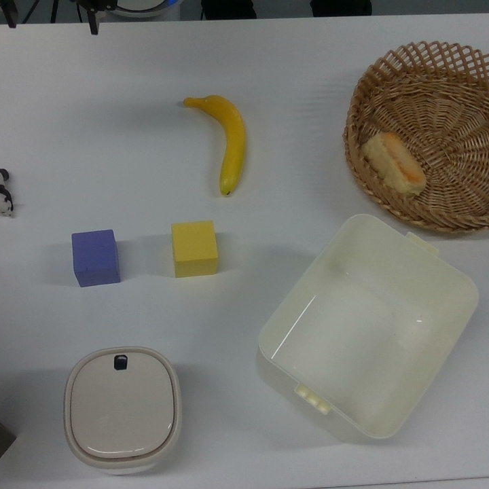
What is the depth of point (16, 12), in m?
0.68
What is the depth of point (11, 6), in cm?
66.2
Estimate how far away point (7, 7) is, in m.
0.65
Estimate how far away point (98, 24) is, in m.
0.67
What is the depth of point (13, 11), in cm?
67.1
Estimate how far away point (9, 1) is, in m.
0.65
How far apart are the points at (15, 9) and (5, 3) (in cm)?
3.0
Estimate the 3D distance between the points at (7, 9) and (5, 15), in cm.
1.1
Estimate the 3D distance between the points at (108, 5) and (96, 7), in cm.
1.5
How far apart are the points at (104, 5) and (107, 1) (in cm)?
0.8
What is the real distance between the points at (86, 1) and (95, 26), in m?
0.04
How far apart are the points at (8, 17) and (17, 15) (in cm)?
2.0
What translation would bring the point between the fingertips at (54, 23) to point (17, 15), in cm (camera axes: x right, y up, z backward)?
-4.2, 0.9, 0.2
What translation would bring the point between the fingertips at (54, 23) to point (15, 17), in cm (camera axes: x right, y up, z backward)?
-4.2, 0.3, 0.8
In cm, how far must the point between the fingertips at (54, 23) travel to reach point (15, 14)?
4.3
